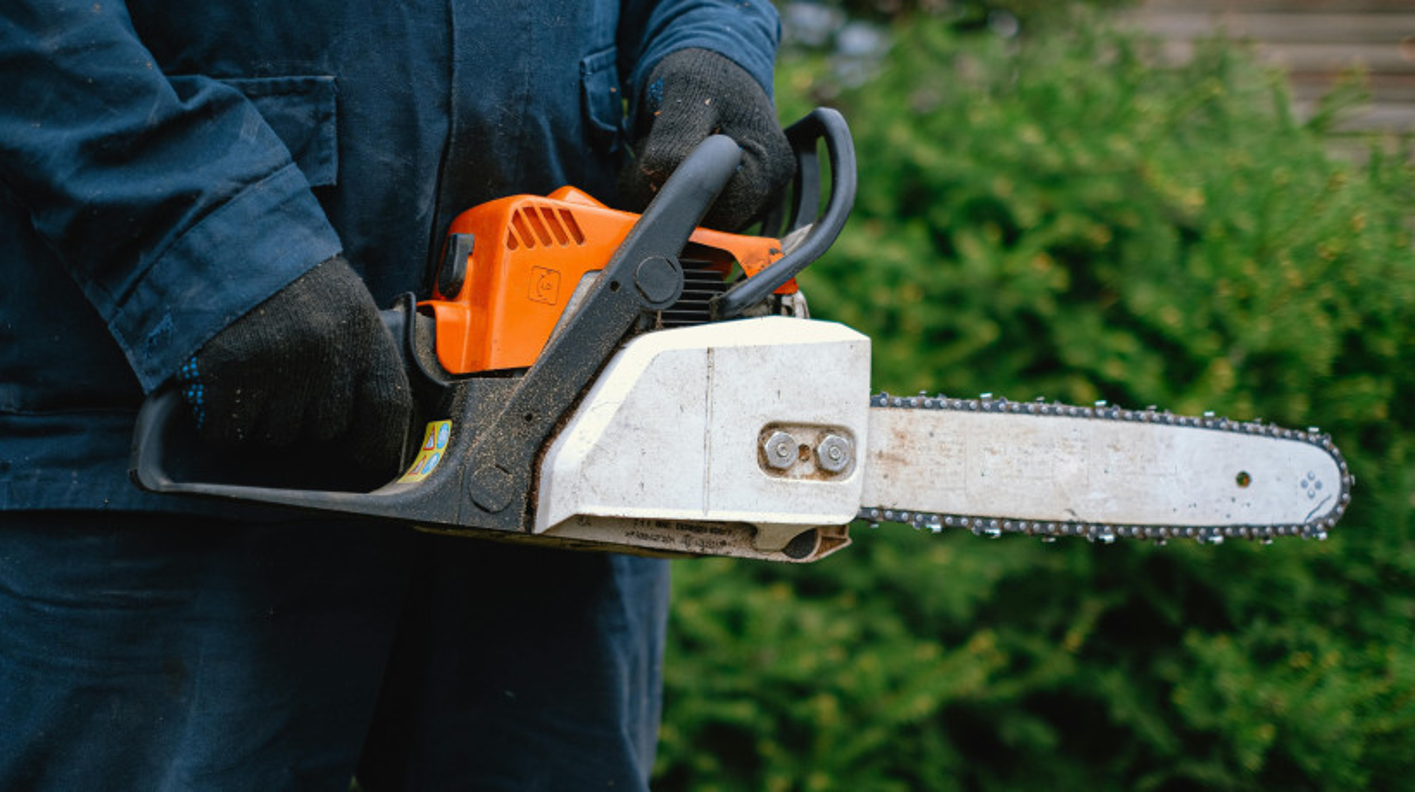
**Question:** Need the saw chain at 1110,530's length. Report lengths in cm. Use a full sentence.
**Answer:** At its longest, the saw chain at 1110,530 measures roughly 31.7 centimetres.

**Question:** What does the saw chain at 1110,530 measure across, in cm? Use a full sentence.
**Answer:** A gripper closing on the saw chain at 1110,530 needs an opening of about 8.8 centimetres.

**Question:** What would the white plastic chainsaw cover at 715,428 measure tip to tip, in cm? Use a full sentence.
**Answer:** From one end to the other, the white plastic chainsaw cover at 715,428 is roughly 18.6 centimetres.

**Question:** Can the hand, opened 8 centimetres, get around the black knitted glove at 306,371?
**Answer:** No.

